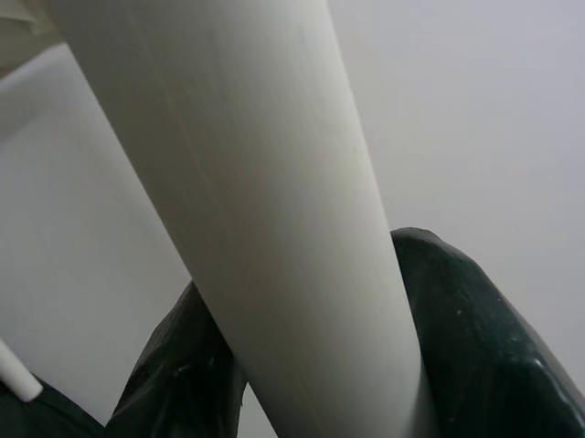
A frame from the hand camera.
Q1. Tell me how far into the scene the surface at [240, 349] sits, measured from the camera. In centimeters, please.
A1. About 6.2 cm.

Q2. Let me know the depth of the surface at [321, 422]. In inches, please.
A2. About 2.4 in.

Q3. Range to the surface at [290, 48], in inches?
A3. About 2.1 in.

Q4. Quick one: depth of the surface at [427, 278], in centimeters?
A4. About 6.6 cm.

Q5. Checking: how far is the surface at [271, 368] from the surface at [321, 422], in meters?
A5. About 0.013 m.

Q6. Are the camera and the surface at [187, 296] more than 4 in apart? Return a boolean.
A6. False

